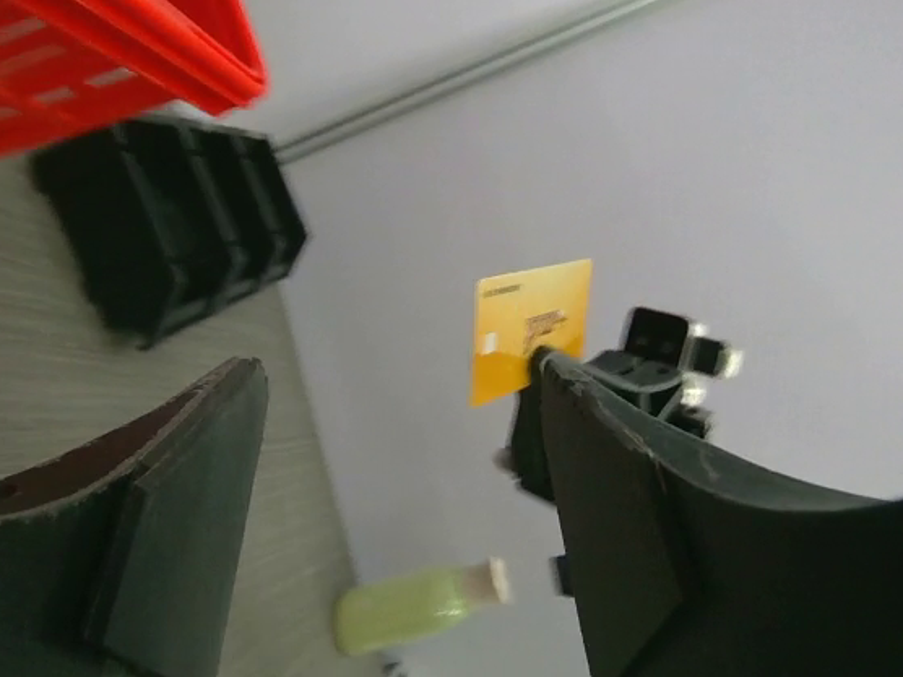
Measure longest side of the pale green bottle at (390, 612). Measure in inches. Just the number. 7.5
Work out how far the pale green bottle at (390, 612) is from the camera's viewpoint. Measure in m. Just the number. 0.664
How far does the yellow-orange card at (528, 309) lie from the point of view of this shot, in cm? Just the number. 27.1
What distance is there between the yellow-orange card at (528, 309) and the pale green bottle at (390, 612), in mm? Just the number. 517
